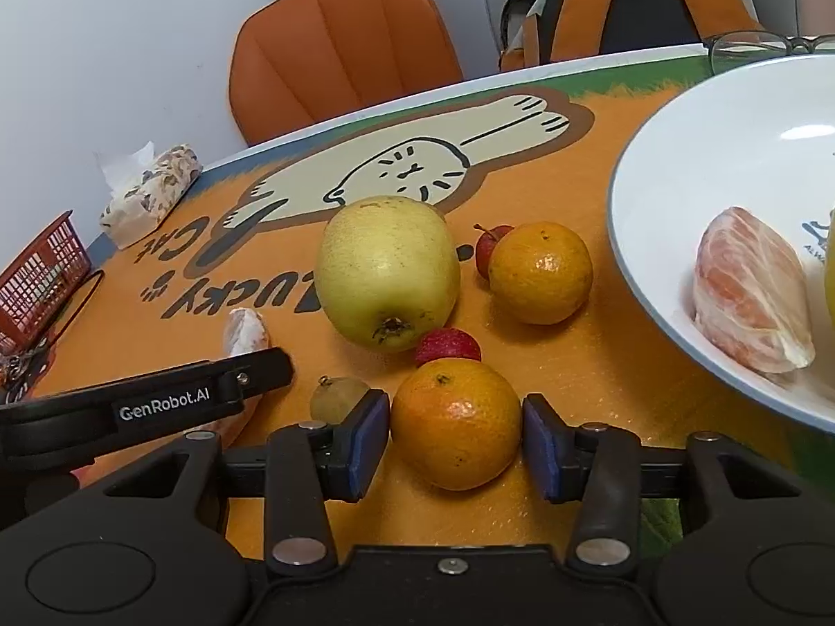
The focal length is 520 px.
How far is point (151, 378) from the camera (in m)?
0.137
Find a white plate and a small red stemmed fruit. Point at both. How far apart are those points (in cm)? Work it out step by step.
White plate: pixel (770, 139), depth ~ 19.6 cm
Small red stemmed fruit: pixel (443, 342), depth ~ 18.3 cm
Gap across the image ~ 17.0 cm
Depth gap = 19.6 - 18.3 = 1.3 cm
Total distance = sqrt(gap across the image**2 + depth gap**2) = sqrt(17.0**2 + 1.3**2) = 17.0 cm
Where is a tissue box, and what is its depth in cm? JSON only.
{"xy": [147, 198], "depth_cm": 52.6}
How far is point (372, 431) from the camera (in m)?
0.117
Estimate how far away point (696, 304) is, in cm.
13.3
